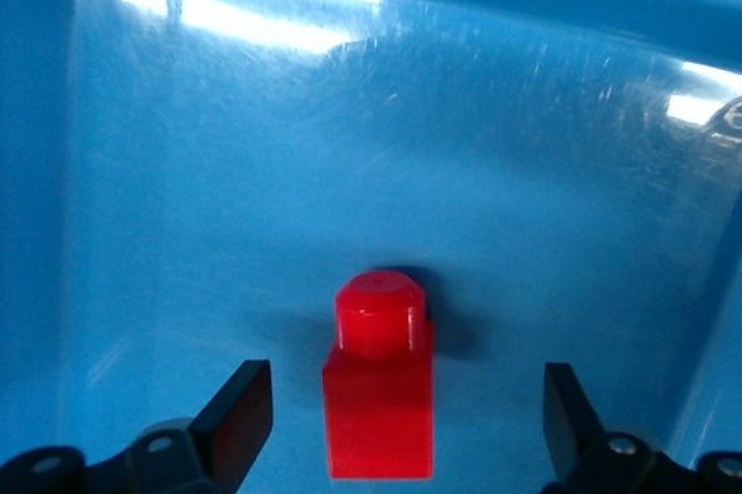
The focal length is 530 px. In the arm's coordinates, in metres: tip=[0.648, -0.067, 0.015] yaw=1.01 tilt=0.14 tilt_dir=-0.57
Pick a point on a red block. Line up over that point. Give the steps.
Red block: pixel (377, 414)
Going straight down, the gripper lands at: (406, 399)
Offset right in the image ≈ -0.007 m
Offset up in the image ≈ 0.007 m (as if seen from straight overhead; perspective puts the point's pixel below the landing spot)
Image right, in the arm's axes = (cos(yaw), sin(yaw)) = (cos(1.01), sin(1.01)) = (0.532, 0.847)
Image up, in the arm's axes = (-sin(yaw), cos(yaw)) = (-0.847, 0.532)
Move = offset right × image right + offset up × image up = -0.007 × (0.532, 0.847) + 0.007 × (-0.847, 0.532) = (-0.010, -0.002) m
Target = tip + move = (0.648, -0.067) + (-0.010, -0.002) = (0.638, -0.069) m
Distance to move = √((-0.010)² + (-0.002)²) = 0.010 m
Lined up to begin with (within 0.02 m)? 0.010 < 0.02, so yes
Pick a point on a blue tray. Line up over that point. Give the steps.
Blue tray: pixel (410, 142)
Going straight down, the gripper lands at: (406, 399)
Offset right in the image ≈ 0.003 m
Offset up in the image ≈ 0.078 m
Image right, in the arm's axes = (cos(yaw), sin(yaw)) = (cos(1.01), sin(1.01)) = (0.532, 0.847)
Image up, in the arm's axes = (-sin(yaw), cos(yaw)) = (-0.847, 0.532)
Move = offset right × image right + offset up × image up = 0.003 × (0.532, 0.847) + 0.078 × (-0.847, 0.532) = (-0.064, 0.044) m
Target = tip + move = (0.648, -0.067) + (-0.064, 0.044) = (0.584, -0.023) m
Distance to move = √((-0.064)² + 0.044²) = 0.078 m
Lined up to begin with (within 0.02 m)? 0.078 ≥ 0.02, so no
